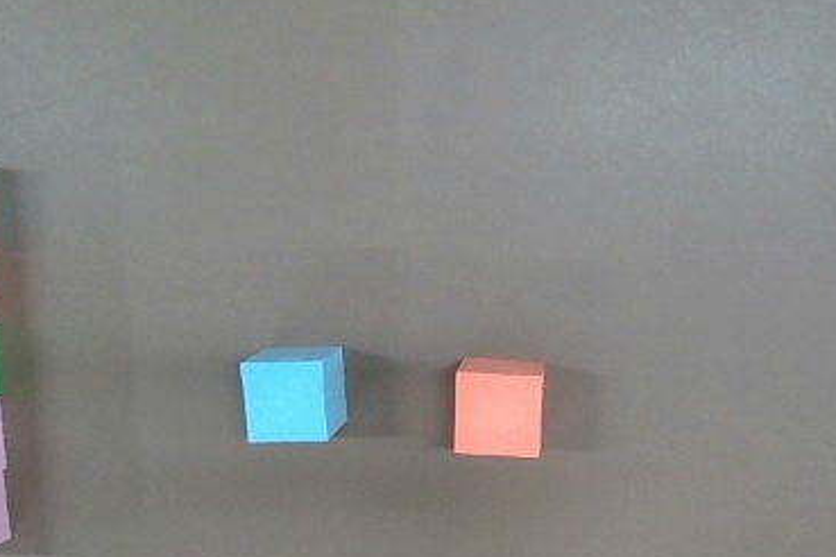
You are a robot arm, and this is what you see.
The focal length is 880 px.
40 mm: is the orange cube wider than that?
yes
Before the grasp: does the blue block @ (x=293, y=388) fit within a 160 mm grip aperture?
yes
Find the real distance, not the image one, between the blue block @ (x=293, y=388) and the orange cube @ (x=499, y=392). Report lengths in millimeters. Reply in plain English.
Around 145 mm.
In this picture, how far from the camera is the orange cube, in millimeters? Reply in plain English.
617 mm from the camera.
